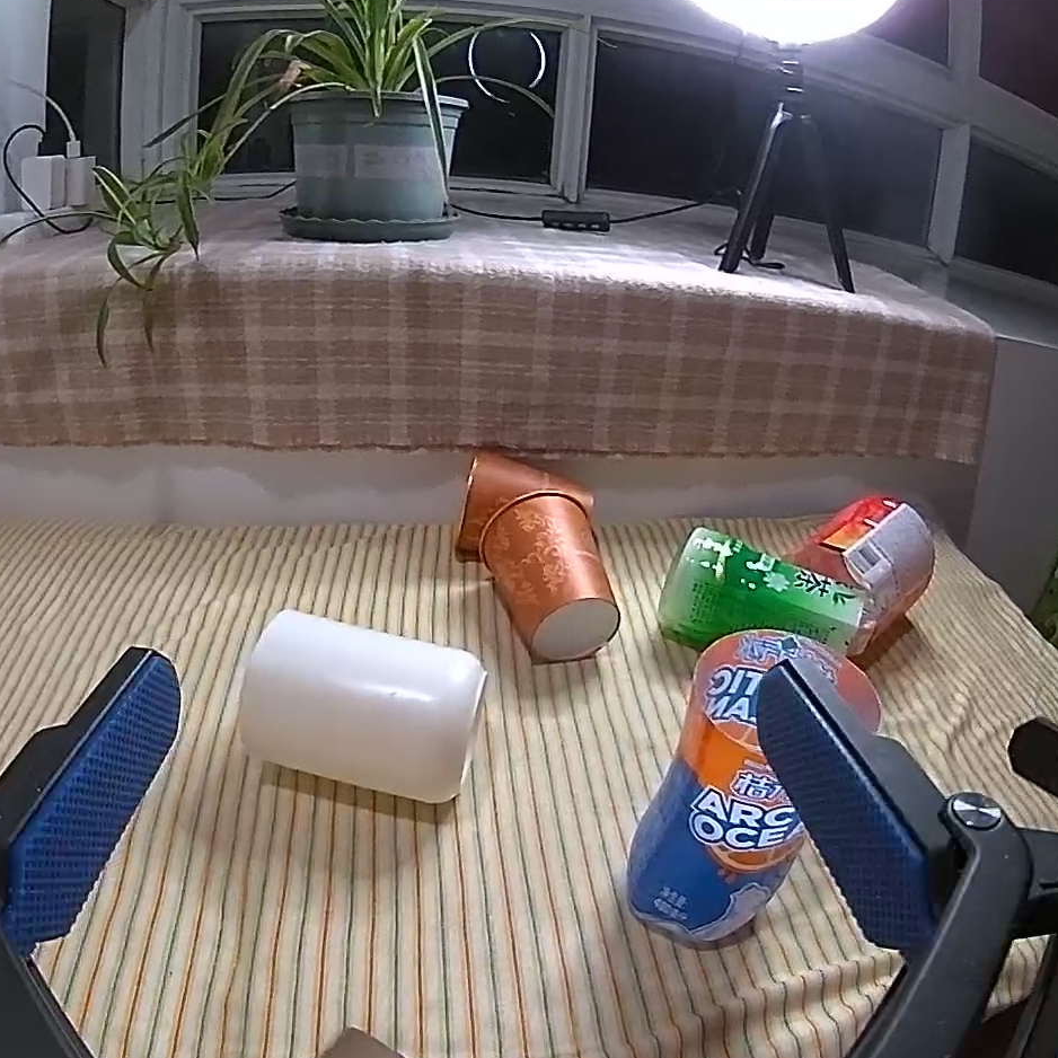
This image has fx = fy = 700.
nearer the camera, the white cup seen at [363, 719] or the tripod seen at [788, 103]: The white cup.
Euclidean distance the checked cloth ledge seen at [459, 356] to the green cup seen at [764, 593]: 25cm.
the striped cloth table seen at [346, 967] camera depth: 21cm.
longest extent of the orange patterned cup seen at [550, 562]: 10cm.
the orange patterned cup seen at [550, 562] width: 6cm.
